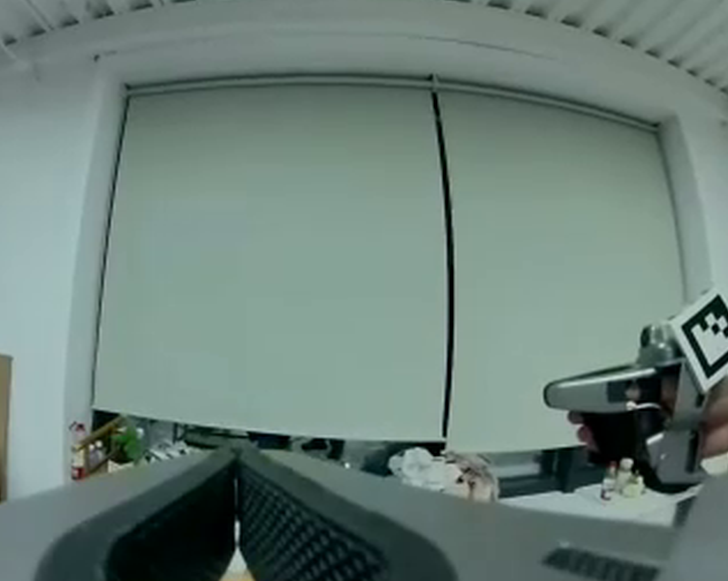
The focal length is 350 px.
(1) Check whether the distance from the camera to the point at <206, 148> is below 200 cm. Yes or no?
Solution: yes
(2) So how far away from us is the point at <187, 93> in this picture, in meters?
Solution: About 1.587 m.
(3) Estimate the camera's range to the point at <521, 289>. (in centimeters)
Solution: Depth: 186.8 cm.
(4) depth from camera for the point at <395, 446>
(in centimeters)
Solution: The depth is 184.3 cm.
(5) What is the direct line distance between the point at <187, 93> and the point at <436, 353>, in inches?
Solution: About 74.6 in, straight-line.
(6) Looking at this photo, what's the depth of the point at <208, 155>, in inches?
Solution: The depth is 62.0 in.
